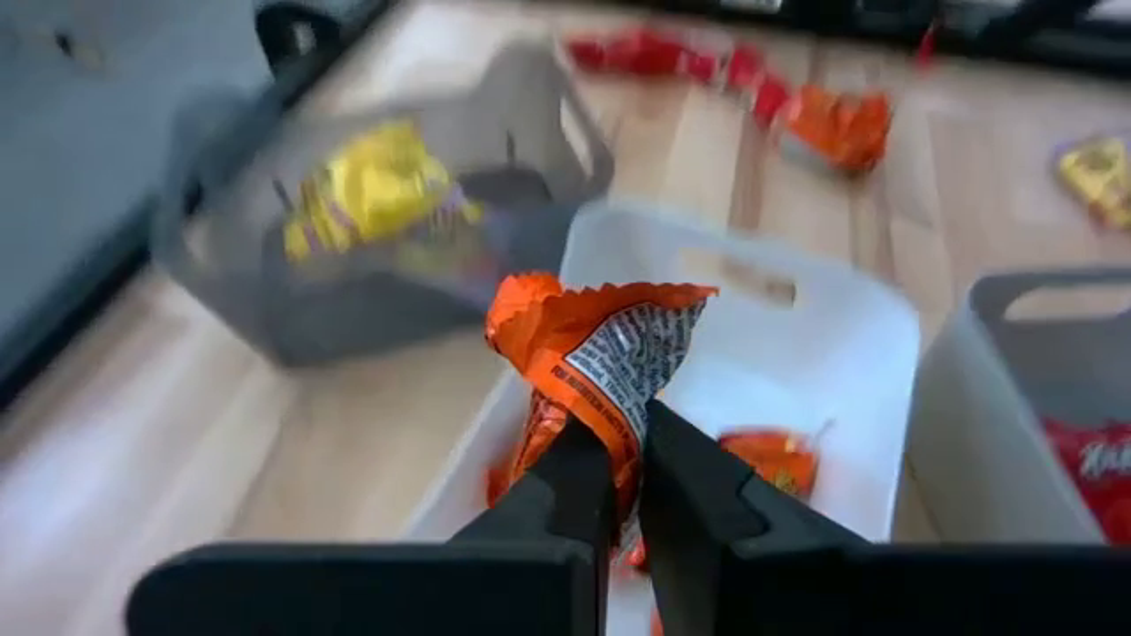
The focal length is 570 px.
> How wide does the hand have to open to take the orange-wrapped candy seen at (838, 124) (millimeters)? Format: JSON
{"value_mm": 67}
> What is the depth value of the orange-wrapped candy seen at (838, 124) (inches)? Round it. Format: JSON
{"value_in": 15}
